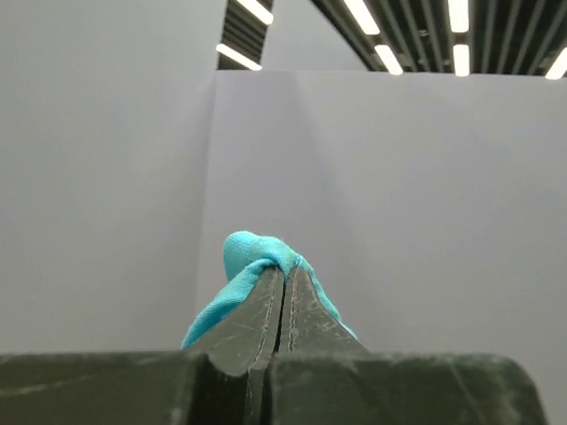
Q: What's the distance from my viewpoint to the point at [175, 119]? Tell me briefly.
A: The camera is 891 mm from the point at [175, 119].
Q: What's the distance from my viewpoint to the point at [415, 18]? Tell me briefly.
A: The camera is 2726 mm from the point at [415, 18].
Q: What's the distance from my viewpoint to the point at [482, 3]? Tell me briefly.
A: The camera is 2597 mm from the point at [482, 3].
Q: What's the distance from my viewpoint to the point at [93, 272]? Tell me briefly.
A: The camera is 746 mm from the point at [93, 272].
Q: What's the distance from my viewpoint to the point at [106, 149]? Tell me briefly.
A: The camera is 744 mm from the point at [106, 149].
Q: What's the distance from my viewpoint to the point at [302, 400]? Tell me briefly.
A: The camera is 31 mm from the point at [302, 400].
